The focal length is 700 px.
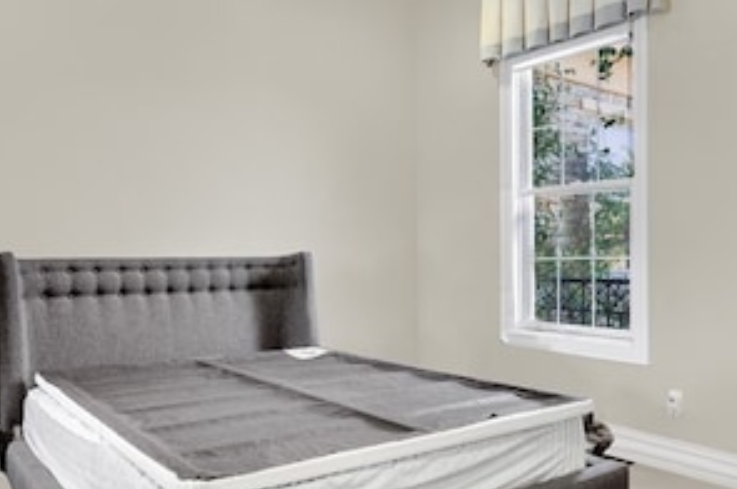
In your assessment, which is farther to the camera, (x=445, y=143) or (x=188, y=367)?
(x=445, y=143)

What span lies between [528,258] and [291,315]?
5.11 ft

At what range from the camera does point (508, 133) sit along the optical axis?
4446mm

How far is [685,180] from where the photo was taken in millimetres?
3434

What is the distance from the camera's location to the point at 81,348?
3.54 m

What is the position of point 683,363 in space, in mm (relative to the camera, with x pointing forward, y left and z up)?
(3432, -1589, -598)

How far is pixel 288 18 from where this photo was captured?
4.57 m

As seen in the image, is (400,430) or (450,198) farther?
(450,198)

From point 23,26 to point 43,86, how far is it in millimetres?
308

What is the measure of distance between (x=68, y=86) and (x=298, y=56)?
1474 millimetres

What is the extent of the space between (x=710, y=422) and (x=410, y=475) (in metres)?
2.06

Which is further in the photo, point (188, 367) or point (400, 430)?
point (188, 367)

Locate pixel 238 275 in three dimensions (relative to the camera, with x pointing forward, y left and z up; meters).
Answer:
(4.14, 0.76, -0.19)

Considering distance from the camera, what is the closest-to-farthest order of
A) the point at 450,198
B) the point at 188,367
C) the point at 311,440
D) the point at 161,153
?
the point at 311,440, the point at 188,367, the point at 161,153, the point at 450,198

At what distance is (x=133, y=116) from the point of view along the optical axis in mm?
3945

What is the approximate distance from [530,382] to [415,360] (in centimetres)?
107

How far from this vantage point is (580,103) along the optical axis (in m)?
4.14

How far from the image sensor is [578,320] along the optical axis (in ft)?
13.6

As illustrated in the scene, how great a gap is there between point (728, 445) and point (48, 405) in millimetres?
2994

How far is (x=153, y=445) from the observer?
192 cm

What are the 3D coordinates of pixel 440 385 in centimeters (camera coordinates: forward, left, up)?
(279, -30, -57)

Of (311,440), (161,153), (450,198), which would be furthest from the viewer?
(450,198)

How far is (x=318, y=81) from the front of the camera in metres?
4.70
